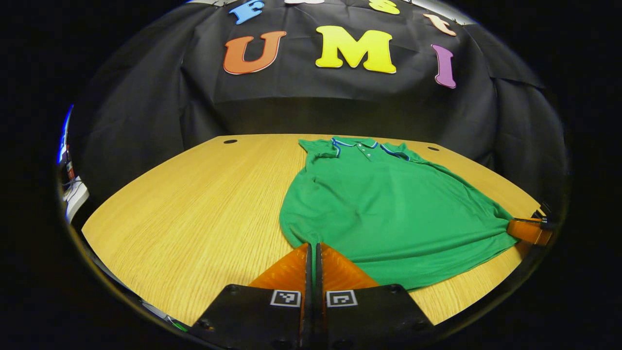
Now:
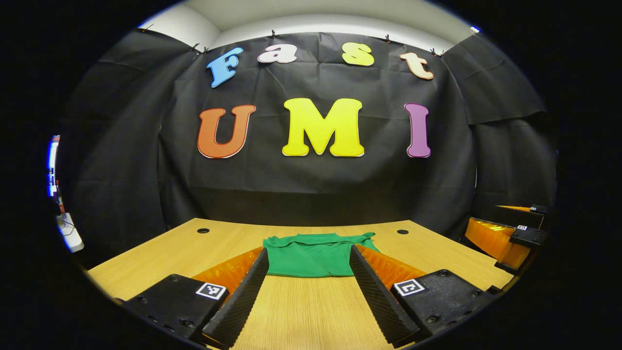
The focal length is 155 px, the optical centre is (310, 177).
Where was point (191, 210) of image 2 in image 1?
[213, 127]
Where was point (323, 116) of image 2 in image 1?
[356, 40]
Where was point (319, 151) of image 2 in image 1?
[352, 65]
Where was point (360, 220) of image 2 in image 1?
[391, 132]
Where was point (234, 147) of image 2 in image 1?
[264, 61]
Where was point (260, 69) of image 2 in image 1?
[288, 8]
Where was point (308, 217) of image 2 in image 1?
[341, 125]
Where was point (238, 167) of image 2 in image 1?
[269, 78]
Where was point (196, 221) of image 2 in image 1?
[219, 138]
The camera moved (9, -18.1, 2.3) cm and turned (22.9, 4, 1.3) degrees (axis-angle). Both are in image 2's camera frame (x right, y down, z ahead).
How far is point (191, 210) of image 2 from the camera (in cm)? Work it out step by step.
Match in image 1: (213, 127)
Lens distortion: too large to triangulate
Depth ≈ 60.2 cm
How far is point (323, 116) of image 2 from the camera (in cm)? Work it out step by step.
Match in image 1: (356, 40)
Lens distortion: too large to triangulate
Depth ≈ 60.6 cm
